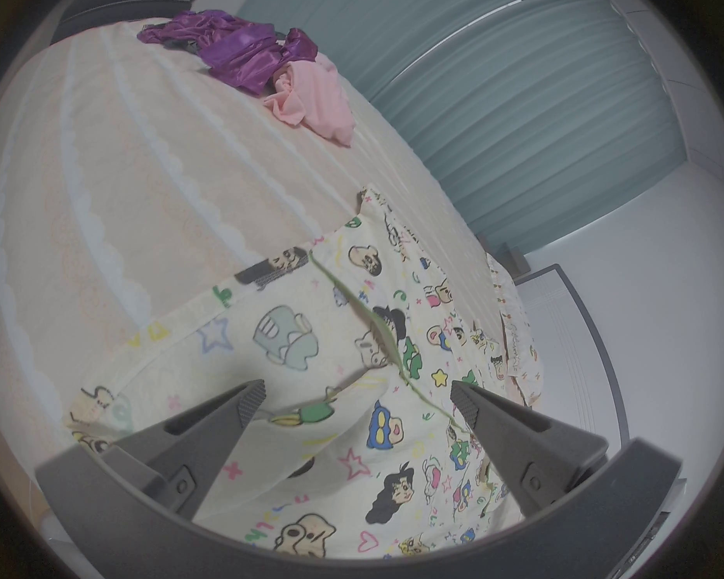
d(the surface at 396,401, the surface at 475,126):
62.0 inches
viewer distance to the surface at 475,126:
38.1 inches
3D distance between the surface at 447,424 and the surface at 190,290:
11.3 inches
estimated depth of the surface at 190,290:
3.7 inches
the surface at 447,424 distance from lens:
8.1 inches
